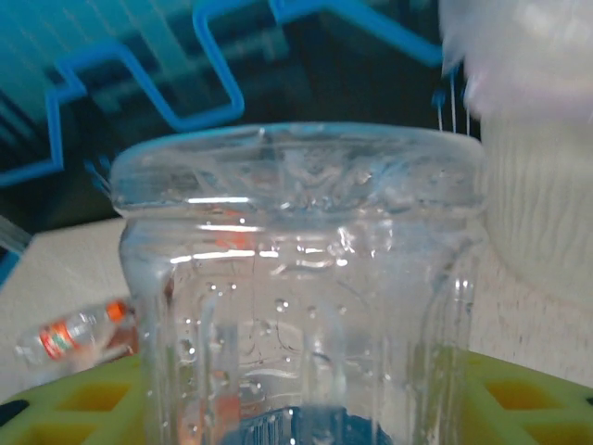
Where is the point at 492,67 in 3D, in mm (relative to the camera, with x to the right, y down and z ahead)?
(122, -99, 225)

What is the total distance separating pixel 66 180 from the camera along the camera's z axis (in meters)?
0.682

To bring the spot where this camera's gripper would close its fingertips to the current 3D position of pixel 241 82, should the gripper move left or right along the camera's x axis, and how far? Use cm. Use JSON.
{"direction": "left", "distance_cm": 7.9}

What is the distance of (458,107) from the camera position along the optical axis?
49.3 cm

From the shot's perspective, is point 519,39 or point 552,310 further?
point 552,310

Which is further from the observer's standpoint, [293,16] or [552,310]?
[293,16]

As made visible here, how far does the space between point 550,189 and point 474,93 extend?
0.088 metres

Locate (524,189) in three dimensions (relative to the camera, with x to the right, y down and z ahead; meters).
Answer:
(0.180, -0.029, 0.285)

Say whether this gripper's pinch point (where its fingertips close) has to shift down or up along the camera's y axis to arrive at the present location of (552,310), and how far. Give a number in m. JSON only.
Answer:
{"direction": "down", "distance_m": 0.050}

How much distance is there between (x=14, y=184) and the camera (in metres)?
0.707

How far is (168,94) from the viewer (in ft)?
1.708

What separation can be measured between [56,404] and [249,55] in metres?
0.475

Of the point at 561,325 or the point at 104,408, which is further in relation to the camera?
the point at 561,325

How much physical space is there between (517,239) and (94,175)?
0.676m

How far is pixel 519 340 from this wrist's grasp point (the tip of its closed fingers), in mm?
349

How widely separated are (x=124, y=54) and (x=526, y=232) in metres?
0.519

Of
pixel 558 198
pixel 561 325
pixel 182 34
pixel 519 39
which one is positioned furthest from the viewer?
pixel 182 34

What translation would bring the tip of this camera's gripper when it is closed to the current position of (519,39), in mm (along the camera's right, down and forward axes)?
(120, -137, 104)

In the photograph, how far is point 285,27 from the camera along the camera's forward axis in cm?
43.5

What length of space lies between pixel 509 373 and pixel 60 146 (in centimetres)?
72.7

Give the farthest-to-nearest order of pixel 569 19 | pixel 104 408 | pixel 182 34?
pixel 182 34
pixel 569 19
pixel 104 408

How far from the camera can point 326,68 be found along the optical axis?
0.469 meters

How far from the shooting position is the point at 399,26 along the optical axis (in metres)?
0.421

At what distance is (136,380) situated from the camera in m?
0.071

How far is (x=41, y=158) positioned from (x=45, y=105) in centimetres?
13.3

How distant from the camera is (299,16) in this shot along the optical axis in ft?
1.391

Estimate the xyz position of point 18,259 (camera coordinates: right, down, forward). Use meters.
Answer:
(-0.648, 0.076, 0.834)
